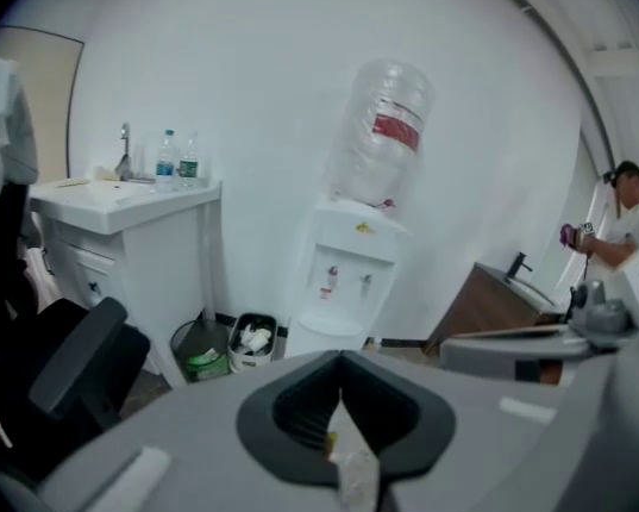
**Checking: how far is the point at column 252, row 123 from my camera right now?**
57.0 cm from the camera.

**Checking: how far is the point at column 195, row 117 from my camera right now?**
54.2 cm from the camera.

**Checking: how far is the point at column 425, row 333 from my camera right now?**
103.9 cm from the camera.

